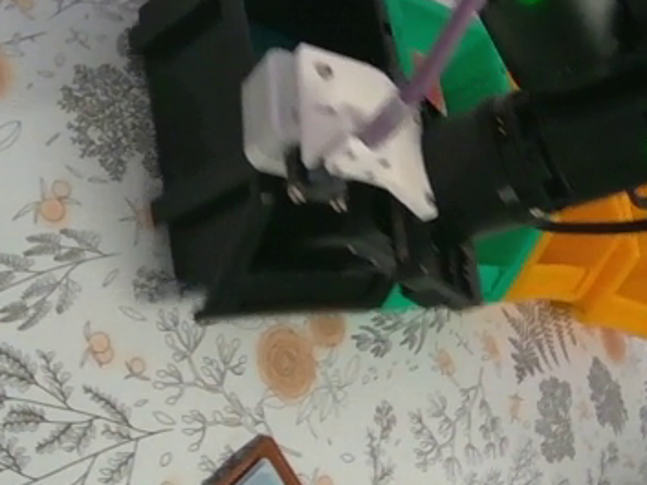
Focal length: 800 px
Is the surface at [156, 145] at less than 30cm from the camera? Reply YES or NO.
NO
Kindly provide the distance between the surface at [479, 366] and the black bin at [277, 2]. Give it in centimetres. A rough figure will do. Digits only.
27
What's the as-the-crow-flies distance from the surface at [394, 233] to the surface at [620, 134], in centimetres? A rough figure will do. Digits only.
10
